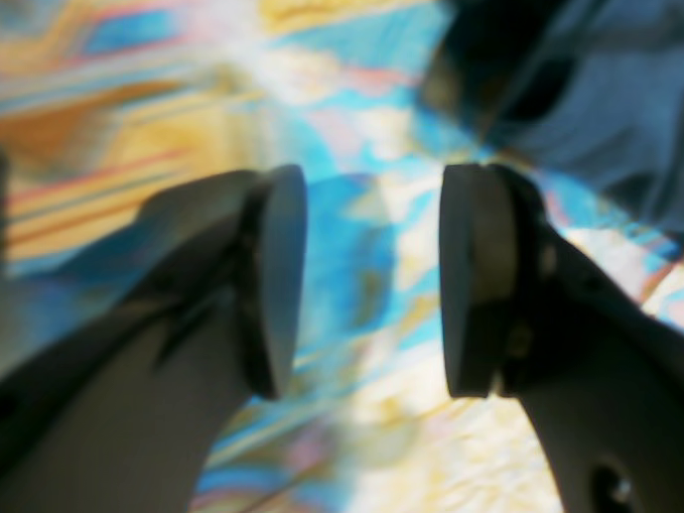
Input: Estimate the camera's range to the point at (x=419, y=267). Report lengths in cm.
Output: 14.4 cm
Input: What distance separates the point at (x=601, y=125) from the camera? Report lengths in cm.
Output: 14.5 cm
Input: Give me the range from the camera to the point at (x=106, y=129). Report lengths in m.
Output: 0.118 m
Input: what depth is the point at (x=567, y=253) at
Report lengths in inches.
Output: 3.4 in
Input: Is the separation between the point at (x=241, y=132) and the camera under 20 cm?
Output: Yes
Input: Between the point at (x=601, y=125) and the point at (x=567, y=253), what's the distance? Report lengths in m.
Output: 0.078 m
